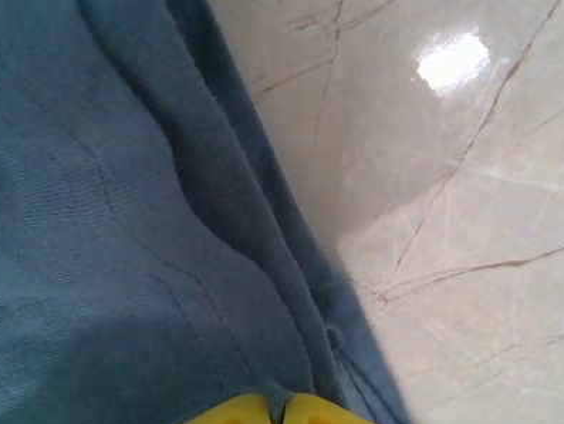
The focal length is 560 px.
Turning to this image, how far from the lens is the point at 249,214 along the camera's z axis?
0.314 ft

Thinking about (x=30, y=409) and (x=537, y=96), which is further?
(x=30, y=409)

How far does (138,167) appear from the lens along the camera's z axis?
88 millimetres

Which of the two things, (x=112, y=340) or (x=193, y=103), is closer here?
(x=193, y=103)

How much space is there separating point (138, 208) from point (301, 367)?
4.5 centimetres

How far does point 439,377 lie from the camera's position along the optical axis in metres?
0.134

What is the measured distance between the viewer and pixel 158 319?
0.349 ft

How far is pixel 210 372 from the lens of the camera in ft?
0.369

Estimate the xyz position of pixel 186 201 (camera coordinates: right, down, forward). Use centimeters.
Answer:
(-1.6, -0.2, 9.4)

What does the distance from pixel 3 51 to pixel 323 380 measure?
0.083 meters

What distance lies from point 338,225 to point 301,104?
0.026 meters

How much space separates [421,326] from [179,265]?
57mm

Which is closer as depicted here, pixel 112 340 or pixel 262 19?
pixel 262 19

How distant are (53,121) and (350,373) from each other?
8.5 centimetres

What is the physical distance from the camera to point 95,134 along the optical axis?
0.278ft

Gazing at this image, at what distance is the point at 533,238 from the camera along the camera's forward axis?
112mm

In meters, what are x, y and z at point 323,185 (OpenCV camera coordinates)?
(0.007, -0.005, 0.101)

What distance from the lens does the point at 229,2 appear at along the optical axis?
3.23 inches

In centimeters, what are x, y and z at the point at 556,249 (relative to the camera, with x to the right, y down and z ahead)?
(5.6, 0.8, 11.4)

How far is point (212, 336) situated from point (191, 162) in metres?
0.037

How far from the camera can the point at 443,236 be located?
11.0 centimetres
